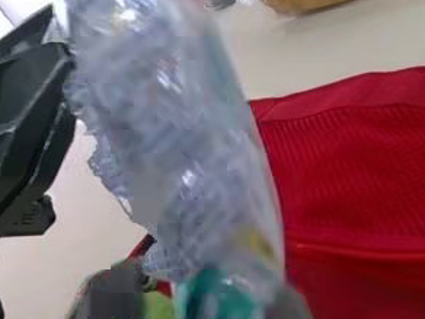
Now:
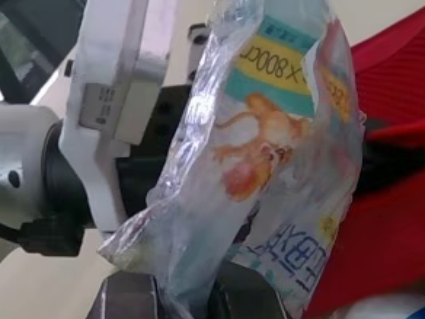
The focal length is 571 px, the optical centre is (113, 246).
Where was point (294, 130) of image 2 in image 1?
moved
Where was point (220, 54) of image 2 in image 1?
moved
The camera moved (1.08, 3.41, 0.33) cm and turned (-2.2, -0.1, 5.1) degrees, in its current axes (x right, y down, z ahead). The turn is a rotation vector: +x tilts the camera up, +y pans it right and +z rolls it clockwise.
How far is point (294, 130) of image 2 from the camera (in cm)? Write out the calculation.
Match in image 1: it moved, so can't triangulate
Depth ~ 8.9 cm
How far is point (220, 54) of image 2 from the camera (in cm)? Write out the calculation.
Match in image 1: it moved, so can't triangulate
Depth ~ 9.0 cm
